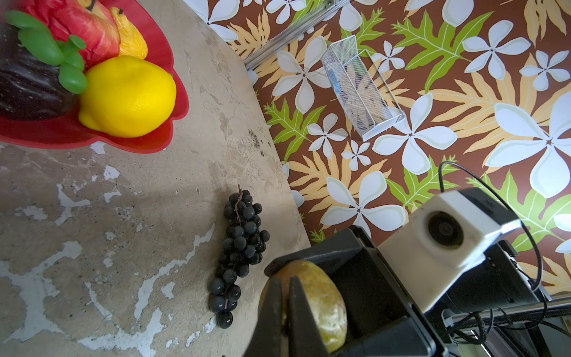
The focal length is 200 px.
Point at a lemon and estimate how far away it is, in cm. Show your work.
Location: (129, 94)
Endpoints: (119, 136), (137, 57)
Size in the image = sqrt((137 - 119)^2 + (136 - 57)^2) = 81 px
True size ≈ 7.2 cm
Depth = focal length * true size / size in the image = 200 * 7.2 / 81 = 17.8 cm
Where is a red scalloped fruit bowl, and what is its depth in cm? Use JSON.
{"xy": [58, 133], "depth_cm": 15.1}
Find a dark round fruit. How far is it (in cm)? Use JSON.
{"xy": [224, 316], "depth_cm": 25.0}
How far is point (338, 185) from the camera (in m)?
0.717
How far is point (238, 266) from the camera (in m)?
0.280
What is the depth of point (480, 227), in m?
0.105
